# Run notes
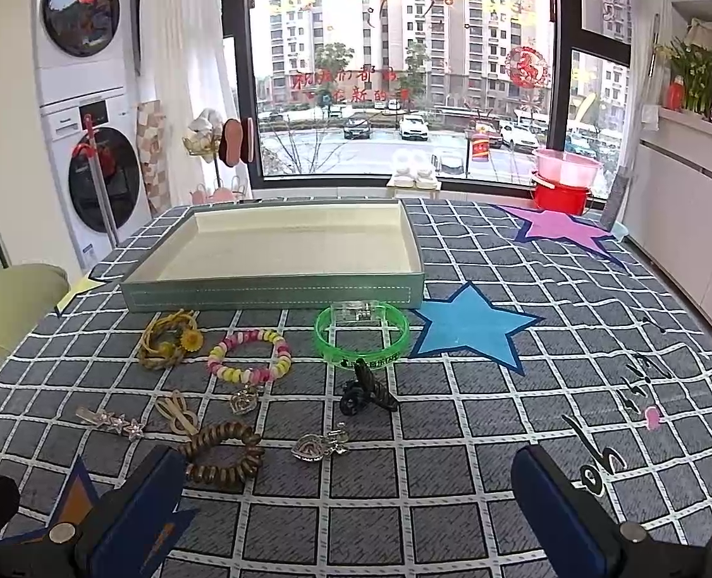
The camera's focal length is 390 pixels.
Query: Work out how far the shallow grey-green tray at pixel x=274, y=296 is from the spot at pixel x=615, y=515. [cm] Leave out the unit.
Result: 30.9
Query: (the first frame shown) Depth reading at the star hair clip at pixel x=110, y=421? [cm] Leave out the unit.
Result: 21.8
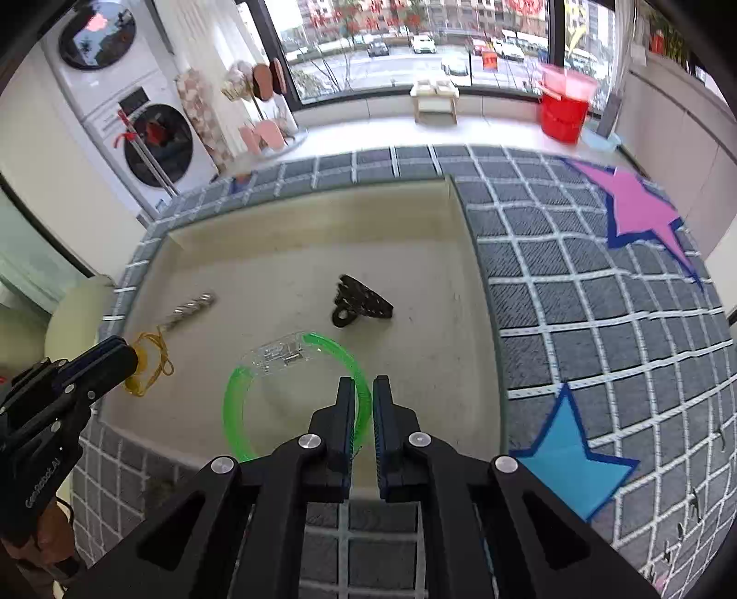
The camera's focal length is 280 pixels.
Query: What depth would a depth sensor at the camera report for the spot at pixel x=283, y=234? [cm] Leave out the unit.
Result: 23.6
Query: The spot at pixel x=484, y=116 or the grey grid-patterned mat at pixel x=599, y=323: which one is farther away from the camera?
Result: spot at pixel x=484, y=116
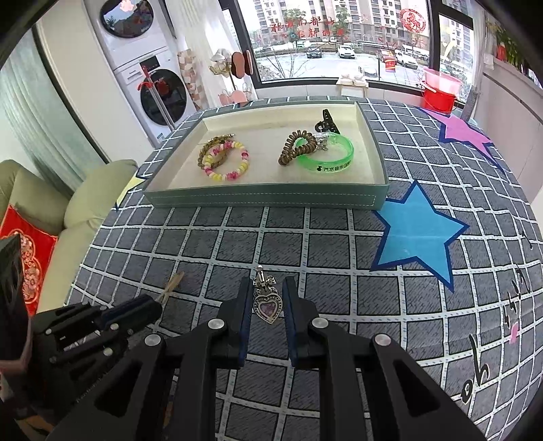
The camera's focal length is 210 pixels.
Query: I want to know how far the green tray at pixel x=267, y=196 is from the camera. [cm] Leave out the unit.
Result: 20.5
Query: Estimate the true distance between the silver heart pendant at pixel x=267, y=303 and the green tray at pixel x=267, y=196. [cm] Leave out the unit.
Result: 11.3
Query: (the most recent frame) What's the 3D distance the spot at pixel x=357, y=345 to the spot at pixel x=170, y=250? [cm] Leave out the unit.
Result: 20.7
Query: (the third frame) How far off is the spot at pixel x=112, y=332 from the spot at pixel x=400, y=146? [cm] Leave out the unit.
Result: 38.8
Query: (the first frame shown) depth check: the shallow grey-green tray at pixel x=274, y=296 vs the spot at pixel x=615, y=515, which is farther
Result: shallow grey-green tray at pixel x=274, y=296
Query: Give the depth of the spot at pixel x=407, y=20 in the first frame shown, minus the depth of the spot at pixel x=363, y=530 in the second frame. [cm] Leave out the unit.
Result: 161.1
